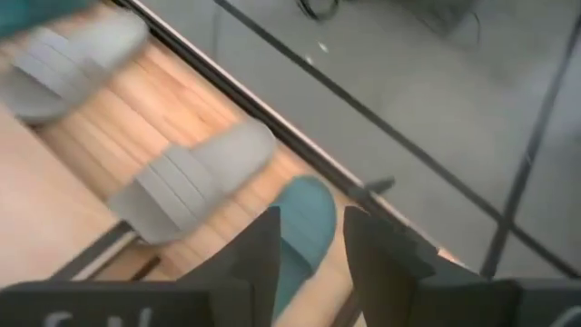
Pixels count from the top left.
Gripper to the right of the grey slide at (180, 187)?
Yes.
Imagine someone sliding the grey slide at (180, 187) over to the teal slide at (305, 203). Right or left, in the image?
right
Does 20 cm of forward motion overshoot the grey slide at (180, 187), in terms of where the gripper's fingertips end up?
No.
